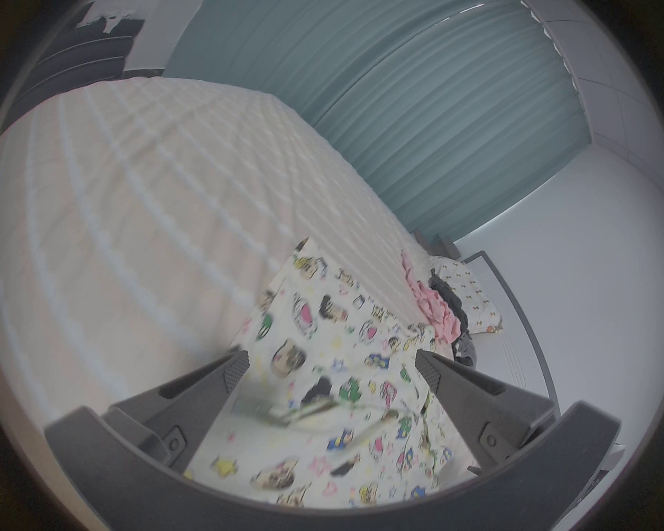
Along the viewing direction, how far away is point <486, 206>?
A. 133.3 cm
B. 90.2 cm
A
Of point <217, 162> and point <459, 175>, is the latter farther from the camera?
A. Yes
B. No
A
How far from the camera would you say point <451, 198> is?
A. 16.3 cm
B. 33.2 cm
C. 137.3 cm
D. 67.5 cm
C
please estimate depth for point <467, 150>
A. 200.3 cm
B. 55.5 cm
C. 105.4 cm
C
